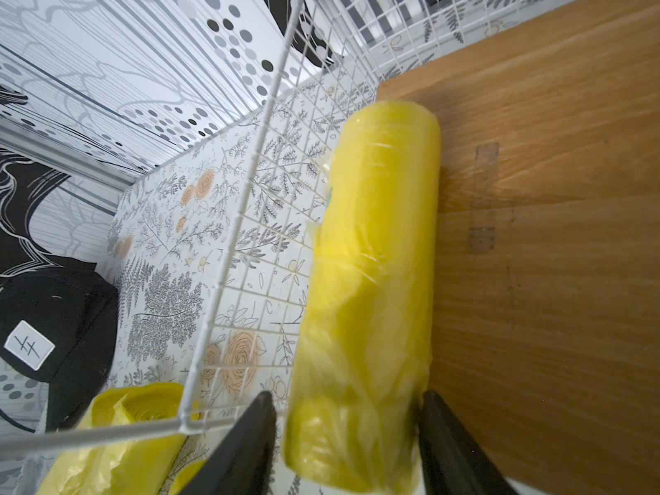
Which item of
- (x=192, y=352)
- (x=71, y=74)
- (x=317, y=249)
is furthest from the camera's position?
(x=71, y=74)

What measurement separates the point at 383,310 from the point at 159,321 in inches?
12.07

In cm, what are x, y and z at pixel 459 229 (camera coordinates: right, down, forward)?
(6.0, -0.8, 12.5)

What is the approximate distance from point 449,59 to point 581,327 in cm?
14.7

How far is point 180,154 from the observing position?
0.457 m

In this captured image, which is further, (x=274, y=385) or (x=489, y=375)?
(x=274, y=385)

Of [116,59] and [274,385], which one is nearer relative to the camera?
[274,385]

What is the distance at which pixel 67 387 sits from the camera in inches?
14.44

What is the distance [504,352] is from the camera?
101 mm

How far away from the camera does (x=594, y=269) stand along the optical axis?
9.1 centimetres

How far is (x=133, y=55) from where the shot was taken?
33.1 centimetres

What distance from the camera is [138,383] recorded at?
0.302 m

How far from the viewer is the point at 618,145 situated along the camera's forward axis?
0.315ft

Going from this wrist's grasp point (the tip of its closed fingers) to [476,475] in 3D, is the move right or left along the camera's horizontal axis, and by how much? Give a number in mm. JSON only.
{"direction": "right", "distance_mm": 26}

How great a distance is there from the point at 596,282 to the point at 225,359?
0.759 ft

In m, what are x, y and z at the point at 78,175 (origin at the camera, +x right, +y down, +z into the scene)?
(-0.488, -0.131, 0.571)

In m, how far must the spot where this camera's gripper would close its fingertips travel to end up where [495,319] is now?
0.065

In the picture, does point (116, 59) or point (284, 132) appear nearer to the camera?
point (284, 132)

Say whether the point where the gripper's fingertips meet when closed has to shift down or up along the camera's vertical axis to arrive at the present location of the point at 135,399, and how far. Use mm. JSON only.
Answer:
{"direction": "down", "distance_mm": 51}

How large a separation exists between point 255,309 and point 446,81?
193 mm

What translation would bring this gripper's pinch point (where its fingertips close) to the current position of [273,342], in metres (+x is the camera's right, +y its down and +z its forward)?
(-0.046, 0.011, 0.102)

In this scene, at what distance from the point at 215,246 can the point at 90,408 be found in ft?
0.511

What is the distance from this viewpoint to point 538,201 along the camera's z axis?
10.8 centimetres

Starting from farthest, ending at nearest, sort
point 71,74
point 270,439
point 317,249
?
point 71,74 → point 317,249 → point 270,439

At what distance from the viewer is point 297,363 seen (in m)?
0.095

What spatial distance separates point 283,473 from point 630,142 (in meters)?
0.217

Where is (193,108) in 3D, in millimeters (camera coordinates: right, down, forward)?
(-185, -177, 391)
